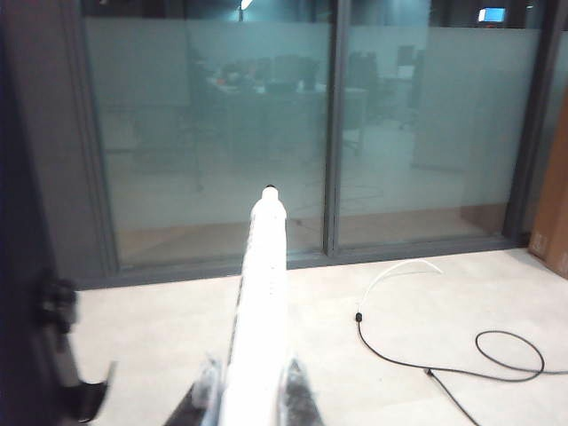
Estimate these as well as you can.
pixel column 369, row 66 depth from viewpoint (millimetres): 1875
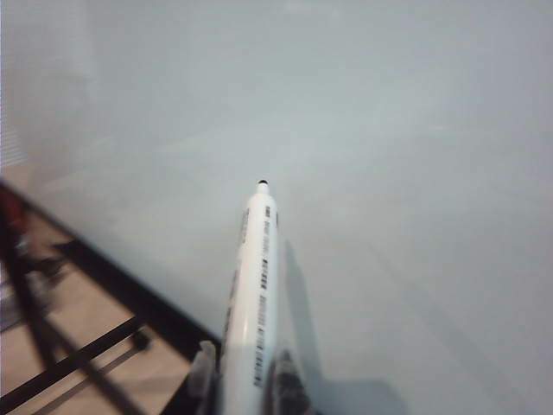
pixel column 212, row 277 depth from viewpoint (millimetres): 399
